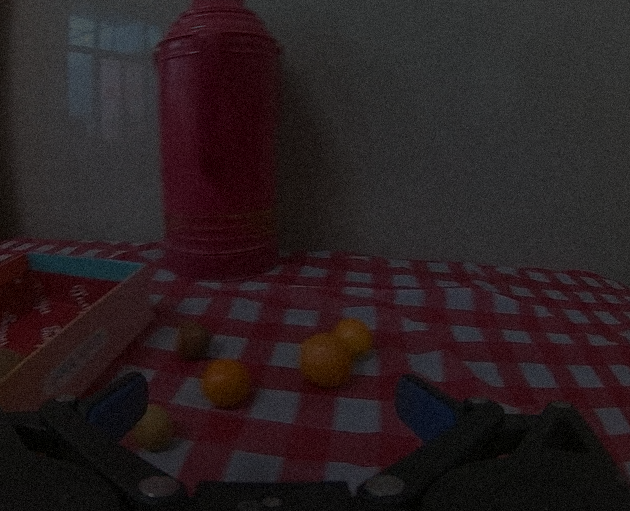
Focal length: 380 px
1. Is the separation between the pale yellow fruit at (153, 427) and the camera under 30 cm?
Yes
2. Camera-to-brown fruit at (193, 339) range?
Approximately 27.3 cm
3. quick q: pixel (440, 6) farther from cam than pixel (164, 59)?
Yes
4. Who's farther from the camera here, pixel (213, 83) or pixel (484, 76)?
Pixel (484, 76)
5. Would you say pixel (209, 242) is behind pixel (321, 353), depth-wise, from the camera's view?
Yes
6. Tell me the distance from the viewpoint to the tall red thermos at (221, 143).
Approximately 37.0 cm
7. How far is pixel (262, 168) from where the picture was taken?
Approximately 42.2 cm
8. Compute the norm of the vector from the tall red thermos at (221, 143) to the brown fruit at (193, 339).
Approximately 20.2 cm
